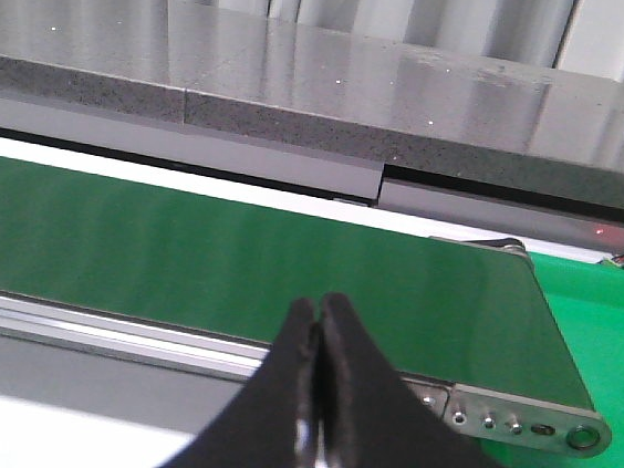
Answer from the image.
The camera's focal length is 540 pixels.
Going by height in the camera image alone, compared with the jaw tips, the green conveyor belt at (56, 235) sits higher.
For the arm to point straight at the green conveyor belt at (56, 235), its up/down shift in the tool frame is 0.074 meters down.
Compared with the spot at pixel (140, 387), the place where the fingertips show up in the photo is higher.
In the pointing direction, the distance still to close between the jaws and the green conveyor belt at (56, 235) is 0.212 meters.
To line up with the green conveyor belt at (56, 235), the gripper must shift left.
